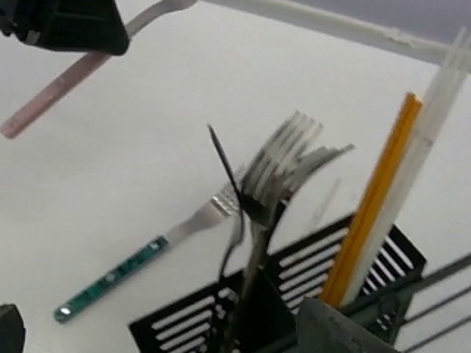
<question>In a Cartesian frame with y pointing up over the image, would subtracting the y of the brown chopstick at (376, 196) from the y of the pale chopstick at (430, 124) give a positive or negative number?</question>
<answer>positive</answer>
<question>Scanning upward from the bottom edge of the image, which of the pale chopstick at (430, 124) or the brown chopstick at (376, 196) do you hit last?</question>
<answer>the pale chopstick</answer>
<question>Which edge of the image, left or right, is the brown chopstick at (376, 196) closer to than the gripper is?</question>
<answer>right</answer>
